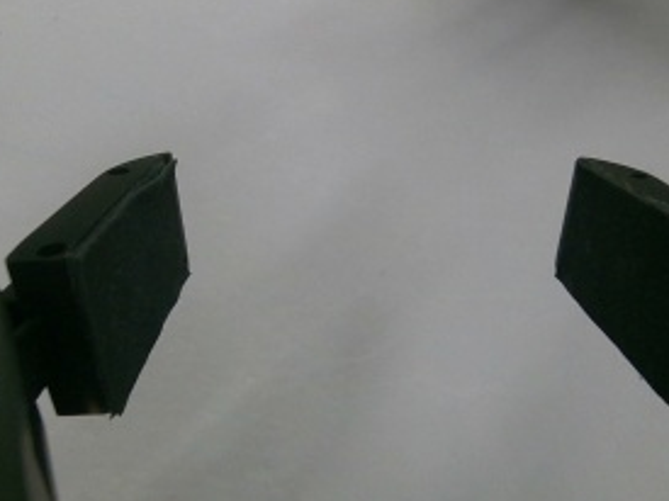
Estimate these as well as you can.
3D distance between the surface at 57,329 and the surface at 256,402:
10cm
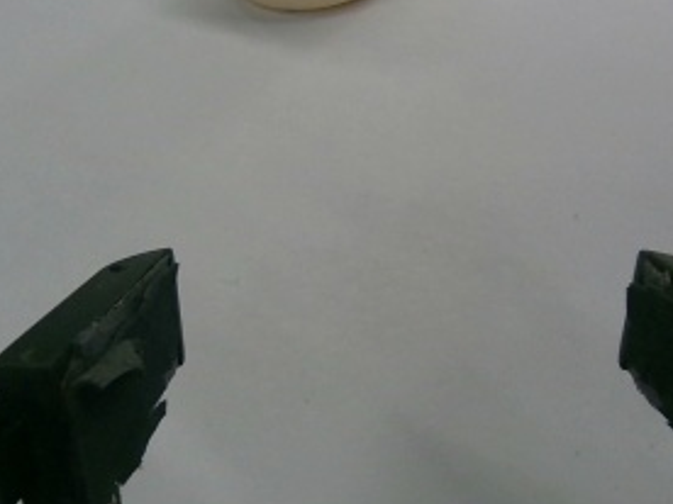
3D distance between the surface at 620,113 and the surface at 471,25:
9cm
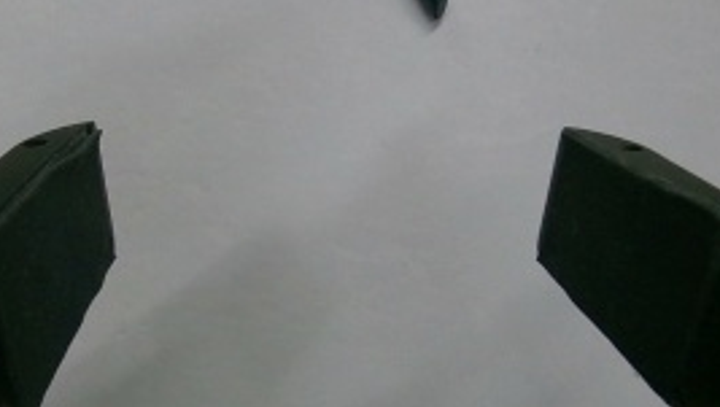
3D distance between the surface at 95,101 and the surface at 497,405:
12cm
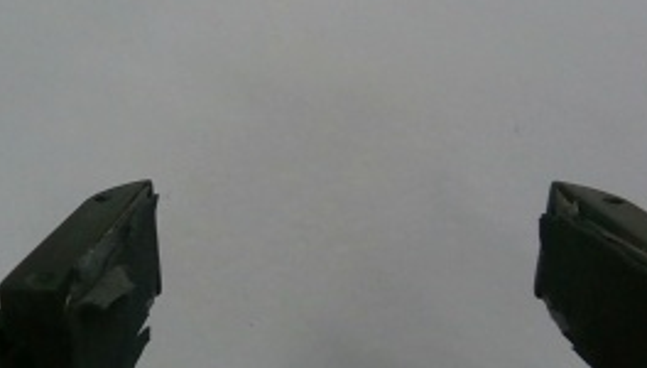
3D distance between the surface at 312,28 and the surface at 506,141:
9cm
